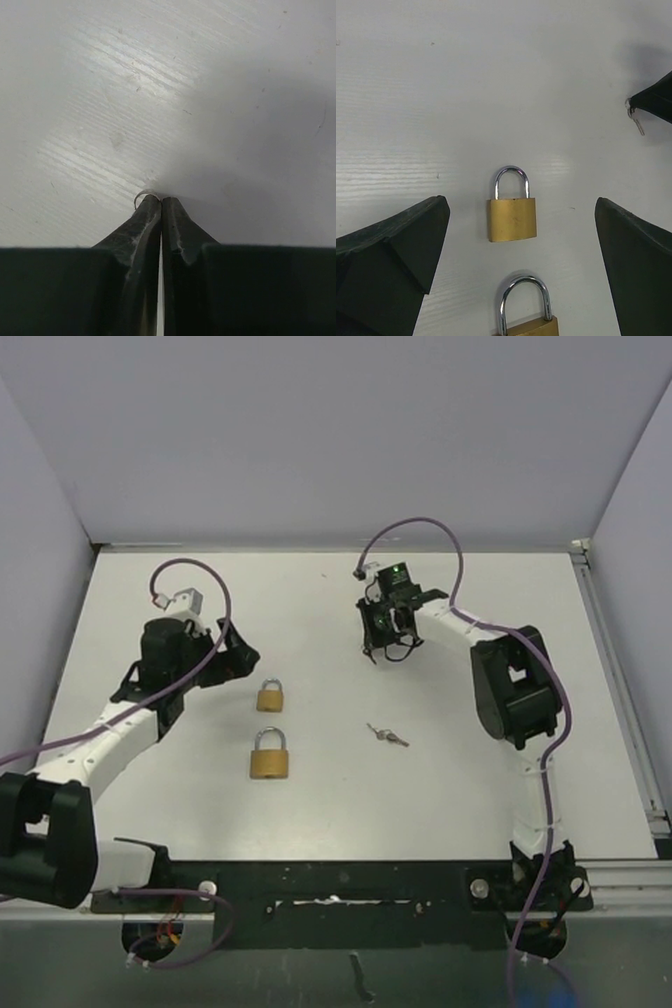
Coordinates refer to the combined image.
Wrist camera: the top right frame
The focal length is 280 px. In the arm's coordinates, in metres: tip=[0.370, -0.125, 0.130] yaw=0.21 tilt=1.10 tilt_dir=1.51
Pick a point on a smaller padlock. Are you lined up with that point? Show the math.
Smaller padlock: pixel (512, 214)
Going straight down, the gripper lands at: (465, 204)
Offset right in the picture ≈ 0.043 m
Offset up in the picture ≈ -0.009 m
Picture right, in the arm's axes = (cos(yaw), sin(yaw)) = (cos(0.21), sin(0.21)) = (0.978, 0.208)
Picture up, in the arm's axes = (-sin(yaw), cos(yaw)) = (-0.208, 0.978)
Move = offset right × picture right + offset up × picture up = 0.043 × (0.978, 0.208) + (-0.009) × (-0.208, 0.978) = (0.044, 0.000) m
Target = tip + move = (0.370, -0.125) + (0.044, 0.000) = (0.414, -0.125) m
Distance to move = √(0.044² + 0.000²) = 0.044 m
Lined up (within 0.02 m)? 0.044 ≥ 0.02, so no
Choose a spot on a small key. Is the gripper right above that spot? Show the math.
Small key: pixel (639, 124)
Going straight down, the gripper lands at: (465, 204)
Offset right in the picture ≈ 0.234 m
Offset up in the picture ≈ 0.114 m
Picture right, in the arm's axes = (cos(yaw), sin(yaw)) = (cos(0.21), sin(0.21)) = (0.978, 0.208)
Picture up, in the arm's axes = (-sin(yaw), cos(yaw)) = (-0.208, 0.978)
Move = offset right × picture right + offset up × picture up = 0.234 × (0.978, 0.208) + 0.114 × (-0.208, 0.978) = (0.205, 0.160) m
Target = tip + move = (0.370, -0.125) + (0.205, 0.160) = (0.575, 0.035) m
Distance to move = √(0.205² + 0.160²) = 0.260 m
Lined up (within 0.02 m)? 0.260 ≥ 0.02, so no
